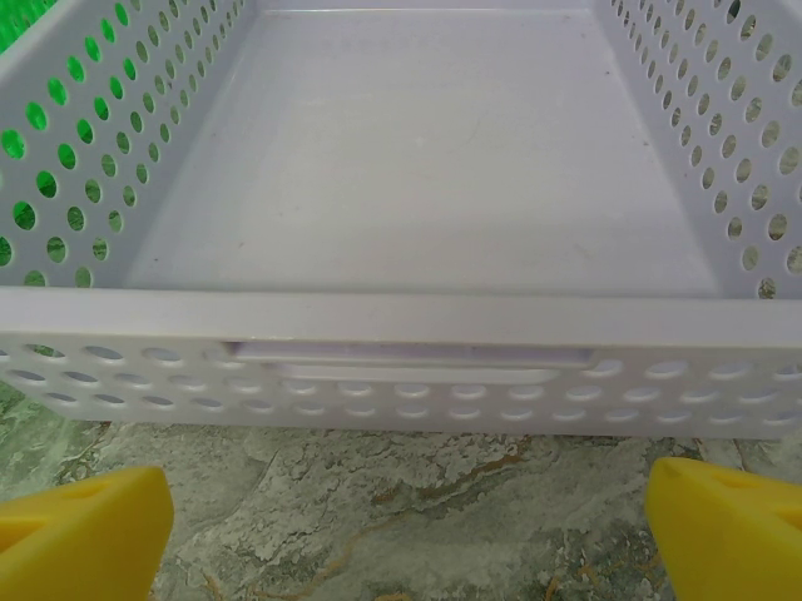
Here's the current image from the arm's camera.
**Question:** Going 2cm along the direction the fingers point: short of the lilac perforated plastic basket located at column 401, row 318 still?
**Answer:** No.

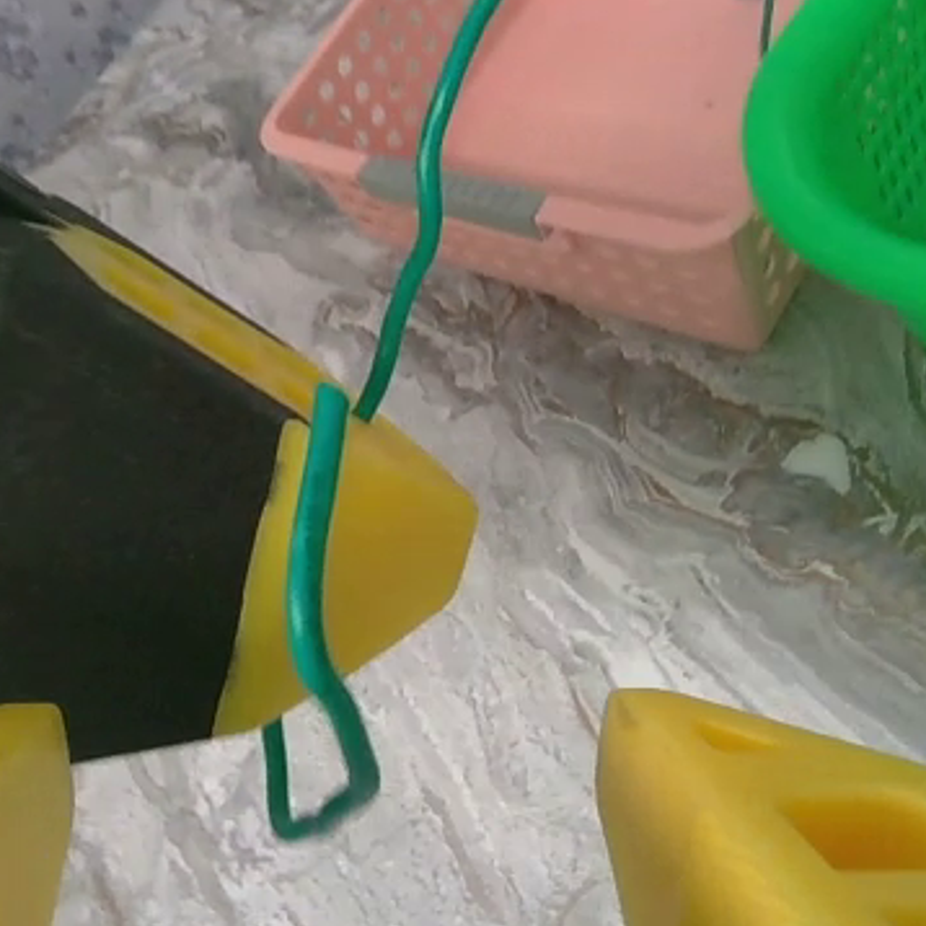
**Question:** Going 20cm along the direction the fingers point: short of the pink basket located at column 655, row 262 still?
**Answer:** Yes.

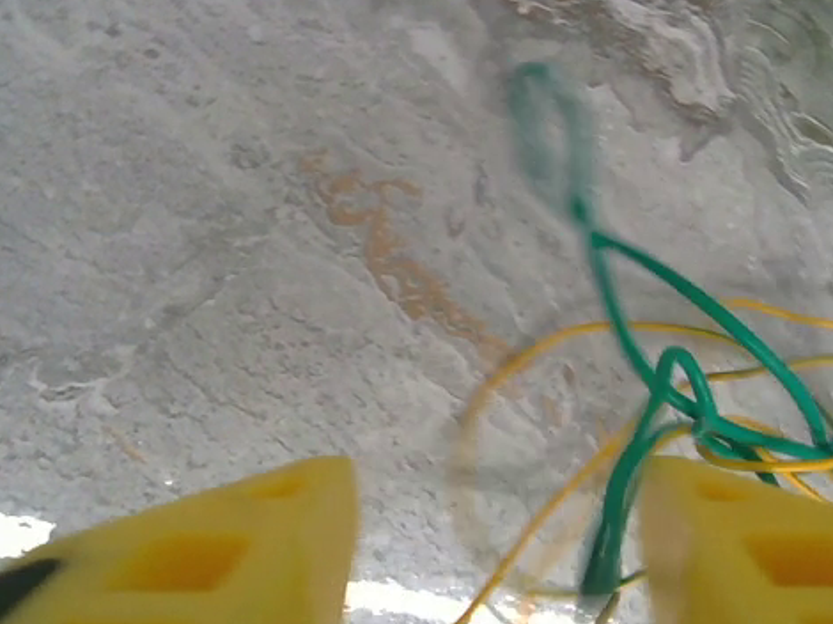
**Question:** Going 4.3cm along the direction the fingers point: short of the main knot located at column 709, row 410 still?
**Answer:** Yes.

